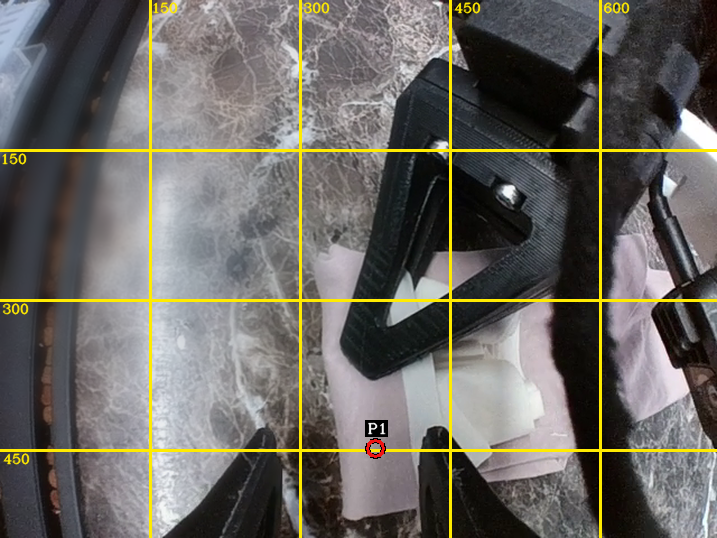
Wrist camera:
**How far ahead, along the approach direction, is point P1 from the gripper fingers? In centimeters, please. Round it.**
1 centimetre

